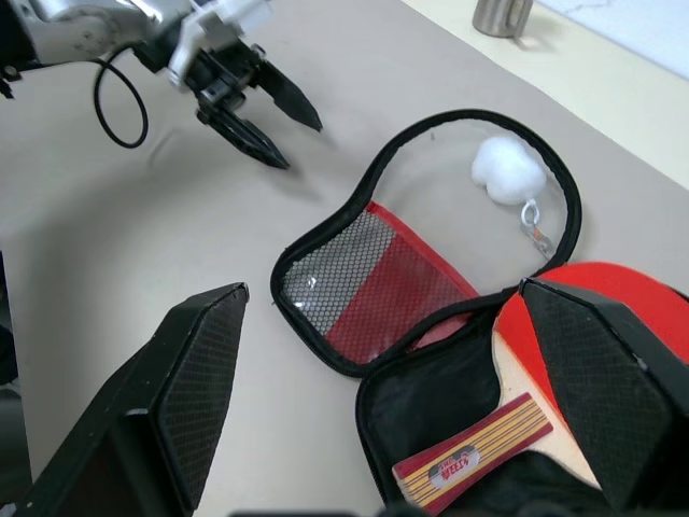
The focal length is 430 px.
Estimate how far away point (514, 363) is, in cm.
26.1
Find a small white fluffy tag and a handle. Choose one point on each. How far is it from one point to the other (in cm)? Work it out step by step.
Small white fluffy tag: pixel (503, 167), depth: about 36.1 cm
Handle: pixel (518, 29), depth: about 55.3 cm
Gap in the image plane: about 24.3 cm
Depth gap = 55.3 - 36.1 = 19.2 cm
Distance = sqrt(gap in the image plane^2 + depth gap^2) = sqrt(24.3^2 + 19.2^2) = 31.0 cm
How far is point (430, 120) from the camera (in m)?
0.39
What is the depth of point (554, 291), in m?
0.09
